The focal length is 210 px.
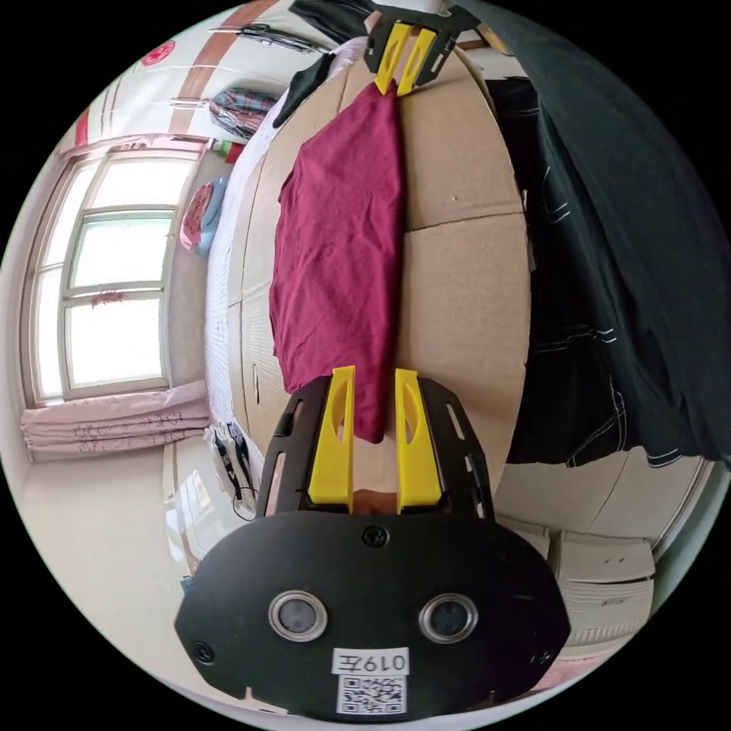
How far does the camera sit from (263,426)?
77.8 cm

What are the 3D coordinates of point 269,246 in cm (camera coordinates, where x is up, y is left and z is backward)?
(40.8, 32.1, -58.7)

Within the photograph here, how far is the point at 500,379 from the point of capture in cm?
19.7

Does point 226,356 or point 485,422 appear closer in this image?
point 485,422

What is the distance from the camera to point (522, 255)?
0.531 ft

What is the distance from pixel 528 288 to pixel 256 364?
81.8 cm

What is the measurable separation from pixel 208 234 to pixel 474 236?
9.862 ft

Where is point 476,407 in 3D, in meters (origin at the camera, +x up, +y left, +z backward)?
(-0.040, -0.119, -0.218)

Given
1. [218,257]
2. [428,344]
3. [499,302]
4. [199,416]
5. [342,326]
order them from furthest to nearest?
[199,416] > [218,257] > [342,326] > [428,344] > [499,302]

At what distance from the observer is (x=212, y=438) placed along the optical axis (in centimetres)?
116.3

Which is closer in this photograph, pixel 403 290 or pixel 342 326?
pixel 403 290

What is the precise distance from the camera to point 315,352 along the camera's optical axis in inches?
15.14

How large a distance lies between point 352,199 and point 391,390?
32.2 centimetres

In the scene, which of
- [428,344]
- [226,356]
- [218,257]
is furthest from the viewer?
[218,257]

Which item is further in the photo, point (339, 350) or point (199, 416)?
point (199, 416)

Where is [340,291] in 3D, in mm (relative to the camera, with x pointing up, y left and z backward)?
(128, 44, -327)

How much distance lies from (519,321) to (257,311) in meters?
0.77

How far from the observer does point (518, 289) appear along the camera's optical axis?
0.17 meters

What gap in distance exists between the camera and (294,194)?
1.374 ft

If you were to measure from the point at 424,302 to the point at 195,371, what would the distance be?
347.0 cm

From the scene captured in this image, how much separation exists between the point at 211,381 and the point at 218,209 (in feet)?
6.92

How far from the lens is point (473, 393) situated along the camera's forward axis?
8.64 inches

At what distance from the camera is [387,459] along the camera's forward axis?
0.32 m
